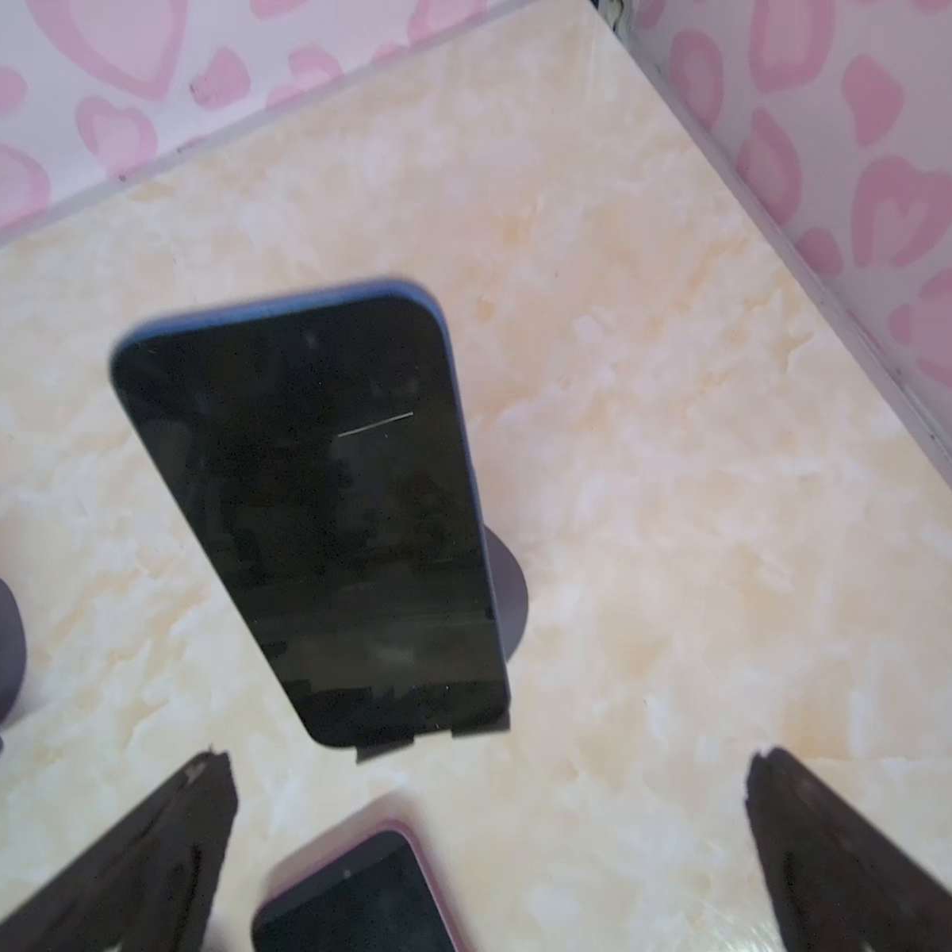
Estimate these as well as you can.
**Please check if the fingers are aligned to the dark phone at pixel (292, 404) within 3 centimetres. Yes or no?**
no

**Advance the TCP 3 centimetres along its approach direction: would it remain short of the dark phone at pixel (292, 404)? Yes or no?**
yes

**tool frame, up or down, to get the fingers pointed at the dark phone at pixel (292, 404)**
up

